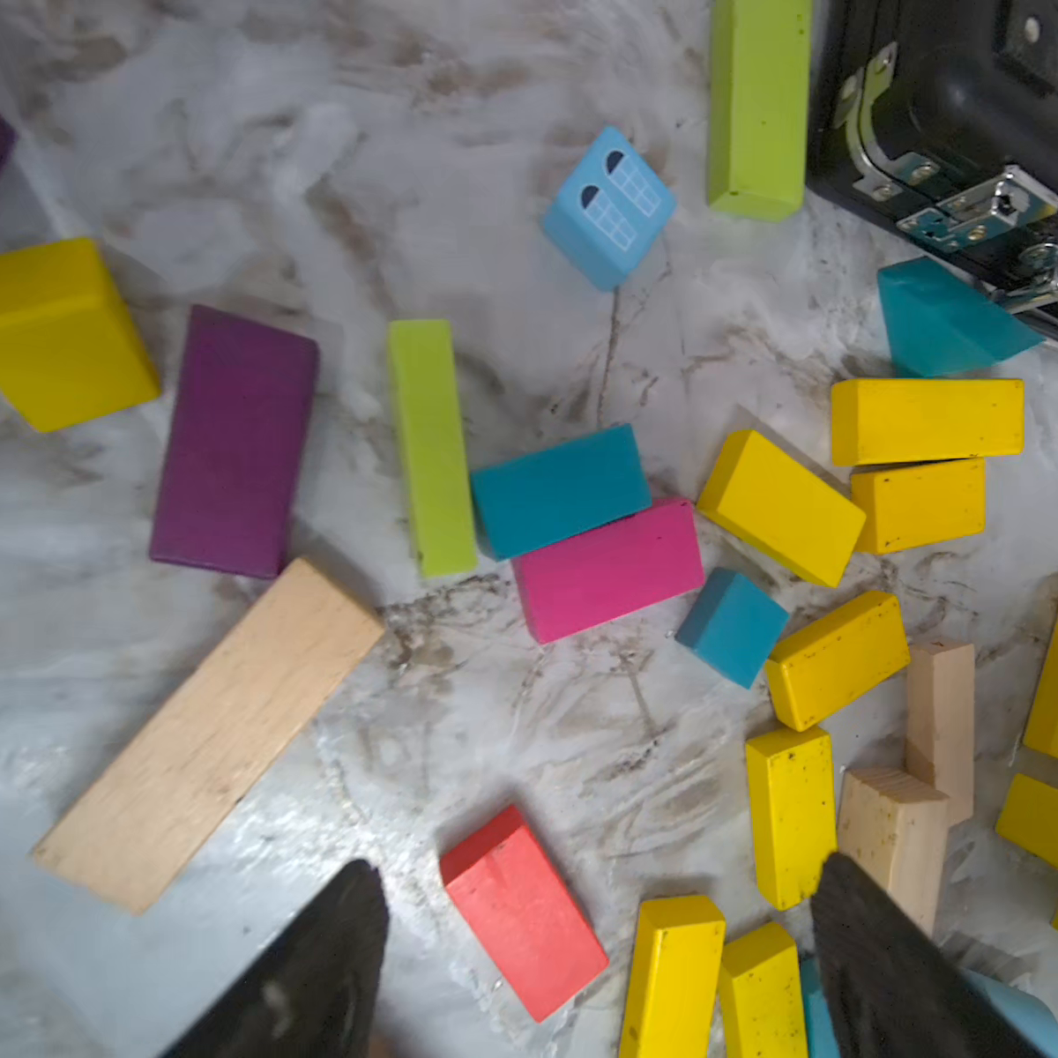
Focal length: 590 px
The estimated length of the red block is sixty-two millimetres.
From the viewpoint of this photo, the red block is one hundred eighty-six millimetres away.
